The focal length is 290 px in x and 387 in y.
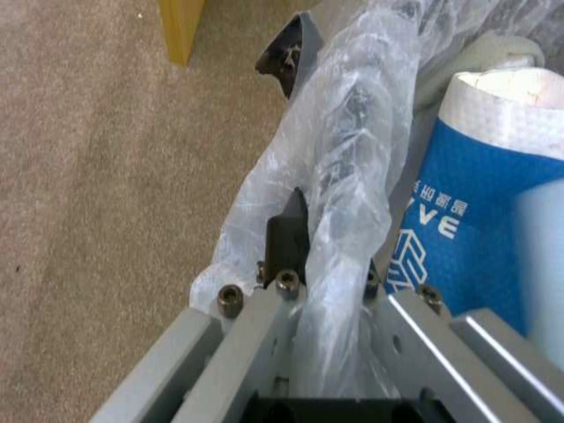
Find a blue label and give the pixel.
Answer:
(470,193)

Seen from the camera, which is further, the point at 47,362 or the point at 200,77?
the point at 200,77

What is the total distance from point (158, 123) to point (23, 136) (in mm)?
160

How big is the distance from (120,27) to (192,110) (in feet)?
0.478

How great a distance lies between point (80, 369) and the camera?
0.306 meters

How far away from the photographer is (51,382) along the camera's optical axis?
0.299 m

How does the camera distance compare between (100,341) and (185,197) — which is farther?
(185,197)

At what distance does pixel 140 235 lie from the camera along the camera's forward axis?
35.3cm

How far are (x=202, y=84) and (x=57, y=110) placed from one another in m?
0.188

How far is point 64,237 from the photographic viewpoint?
0.335 metres

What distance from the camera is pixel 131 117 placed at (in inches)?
15.24

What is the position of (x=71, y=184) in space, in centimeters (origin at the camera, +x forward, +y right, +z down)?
(35.0, -25.9, -2.7)

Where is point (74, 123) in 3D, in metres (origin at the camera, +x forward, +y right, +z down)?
(0.370, -0.269, -0.089)

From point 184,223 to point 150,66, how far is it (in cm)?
18.7

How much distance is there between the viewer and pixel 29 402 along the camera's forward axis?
0.955 ft

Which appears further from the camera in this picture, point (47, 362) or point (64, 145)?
point (64, 145)

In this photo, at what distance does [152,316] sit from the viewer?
1.095 ft

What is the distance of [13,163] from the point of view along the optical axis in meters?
0.345
